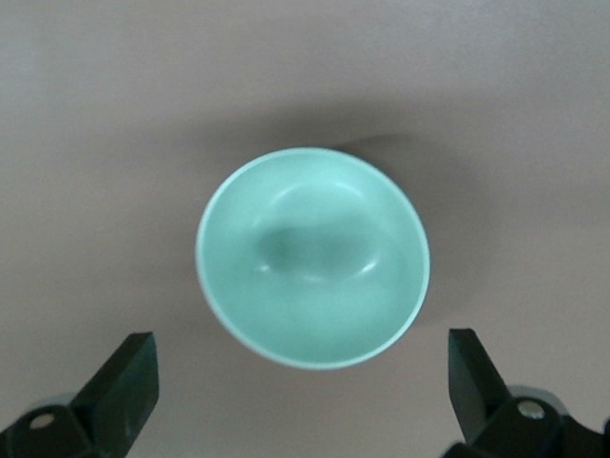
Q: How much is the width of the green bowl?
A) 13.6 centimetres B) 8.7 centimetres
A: A
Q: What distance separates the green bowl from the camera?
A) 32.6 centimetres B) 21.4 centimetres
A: A
